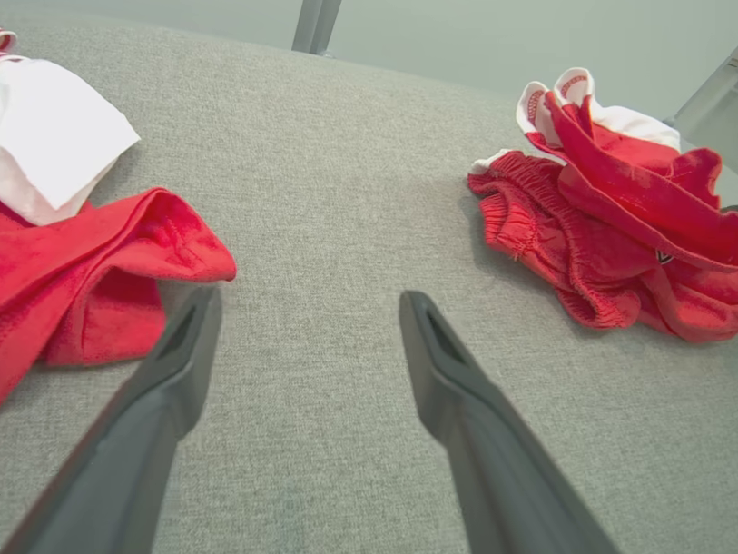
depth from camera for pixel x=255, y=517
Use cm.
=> Estimated at 15.4 cm.
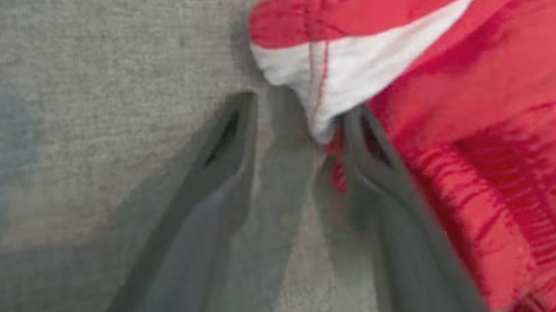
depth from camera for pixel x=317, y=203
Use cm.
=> Estimated at 11.0 cm.
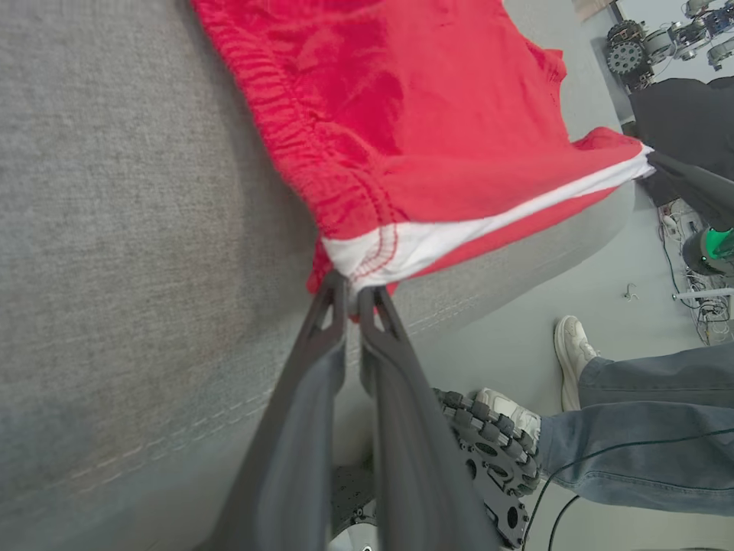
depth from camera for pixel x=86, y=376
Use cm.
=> Estimated at 8.9 cm.
